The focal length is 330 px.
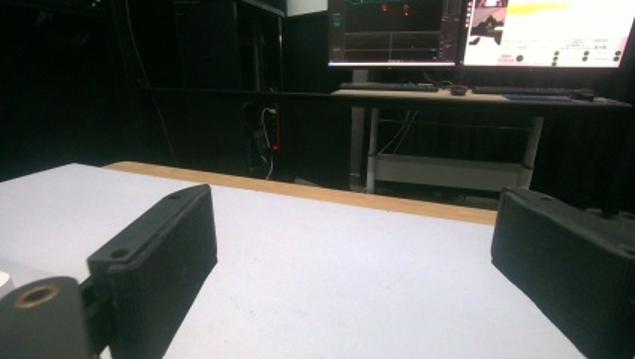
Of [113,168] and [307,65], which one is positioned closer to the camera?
[113,168]

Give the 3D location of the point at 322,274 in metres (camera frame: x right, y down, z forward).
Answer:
(0.005, 0.091, 0.309)

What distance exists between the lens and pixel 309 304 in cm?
26.9

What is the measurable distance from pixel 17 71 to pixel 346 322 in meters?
1.45

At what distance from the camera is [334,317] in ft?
0.84

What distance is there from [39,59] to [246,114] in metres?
0.89

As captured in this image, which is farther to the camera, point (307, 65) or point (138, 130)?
point (307, 65)

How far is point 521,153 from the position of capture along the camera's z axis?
6.720 ft

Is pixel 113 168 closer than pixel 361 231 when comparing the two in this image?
No

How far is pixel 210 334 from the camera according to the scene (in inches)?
9.33

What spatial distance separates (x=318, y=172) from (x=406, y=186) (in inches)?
24.18

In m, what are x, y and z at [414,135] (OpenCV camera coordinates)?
(0.672, -0.303, 2.252)

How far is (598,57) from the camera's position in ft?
4.54

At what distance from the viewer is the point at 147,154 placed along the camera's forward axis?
151.5 cm

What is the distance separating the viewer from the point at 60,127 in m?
1.26

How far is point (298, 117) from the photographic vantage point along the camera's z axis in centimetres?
226.2

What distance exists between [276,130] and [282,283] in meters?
2.02

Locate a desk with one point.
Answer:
[479, 96]
